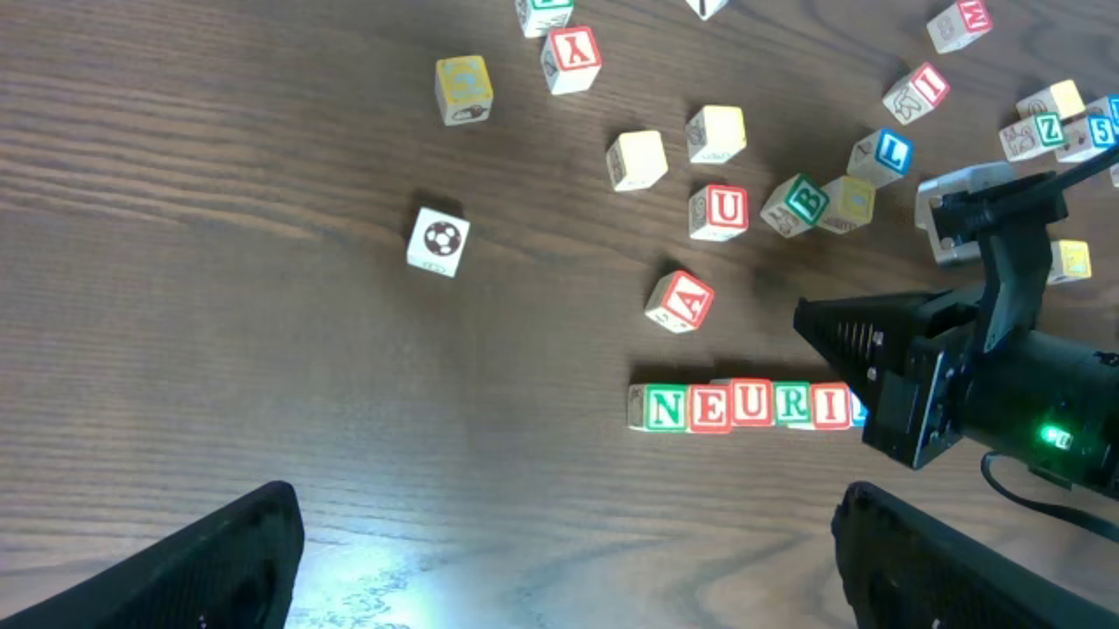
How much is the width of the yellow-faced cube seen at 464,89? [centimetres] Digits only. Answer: 3.3
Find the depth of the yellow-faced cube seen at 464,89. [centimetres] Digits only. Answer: 35.6
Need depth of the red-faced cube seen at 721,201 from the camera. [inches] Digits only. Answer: 15.3
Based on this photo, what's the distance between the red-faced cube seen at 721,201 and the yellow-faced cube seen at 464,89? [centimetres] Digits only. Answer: 18.5
